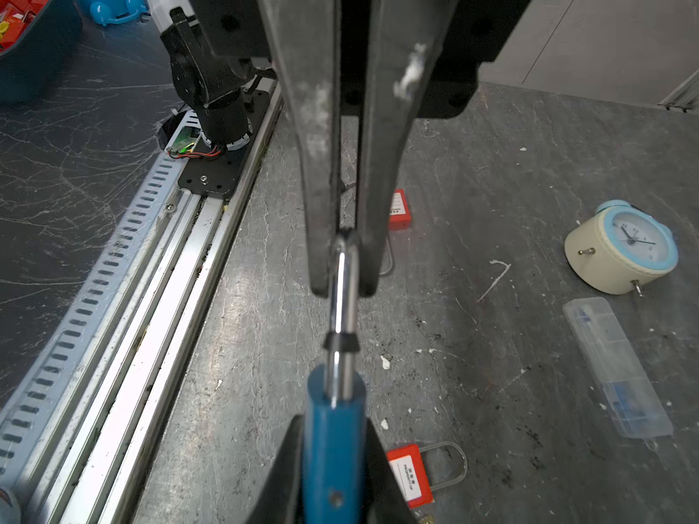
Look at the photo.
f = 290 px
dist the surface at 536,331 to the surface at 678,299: 18.8cm
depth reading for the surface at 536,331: 33.7cm
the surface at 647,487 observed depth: 28.3cm
